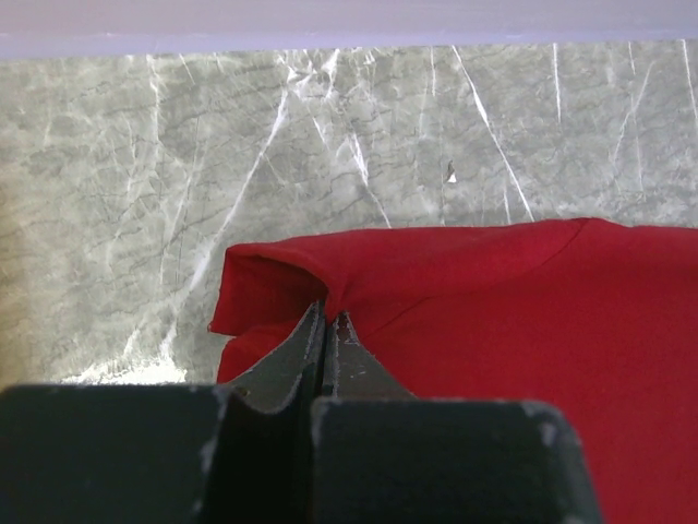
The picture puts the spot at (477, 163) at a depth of 28cm.
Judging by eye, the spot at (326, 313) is 14cm from the camera.
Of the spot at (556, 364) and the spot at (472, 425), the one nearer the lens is the spot at (472, 425).
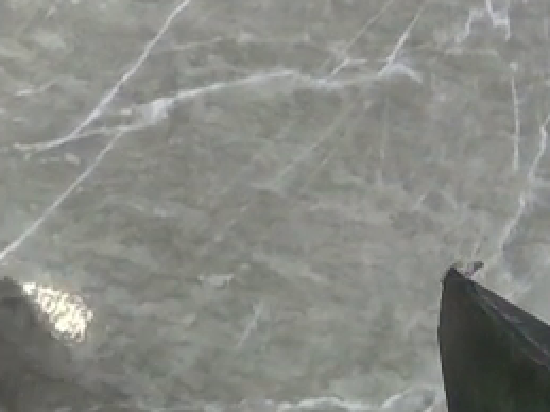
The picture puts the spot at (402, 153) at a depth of 47cm.
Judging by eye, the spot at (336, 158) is 46cm from the camera.
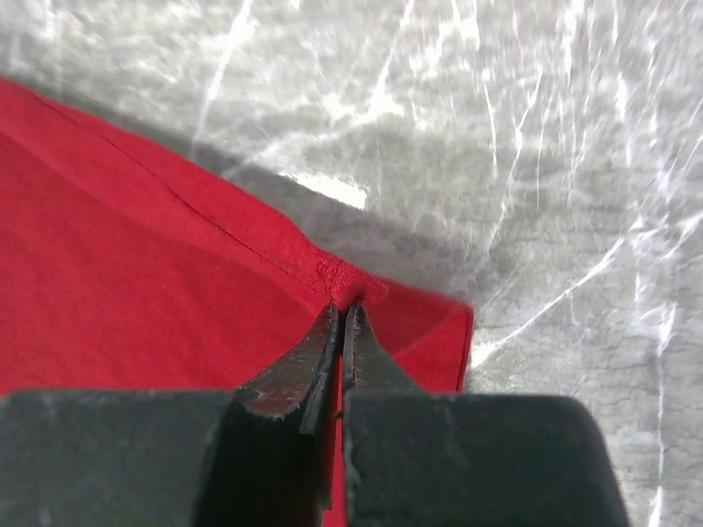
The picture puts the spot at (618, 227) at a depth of 25cm.
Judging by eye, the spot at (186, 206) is 24cm from the camera.
